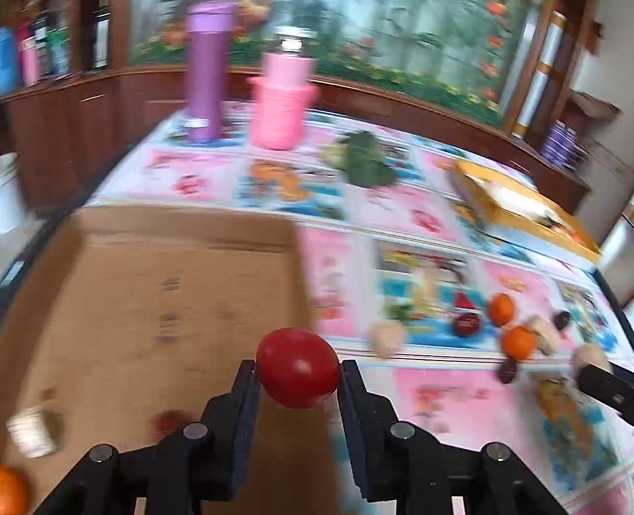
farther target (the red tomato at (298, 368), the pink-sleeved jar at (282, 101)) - the pink-sleeved jar
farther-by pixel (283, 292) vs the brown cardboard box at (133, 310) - 1.8 in
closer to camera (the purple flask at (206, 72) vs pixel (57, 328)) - pixel (57, 328)
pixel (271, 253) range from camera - 11.1 in
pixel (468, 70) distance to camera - 46.4 in
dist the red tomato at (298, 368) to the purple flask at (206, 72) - 17.0 in
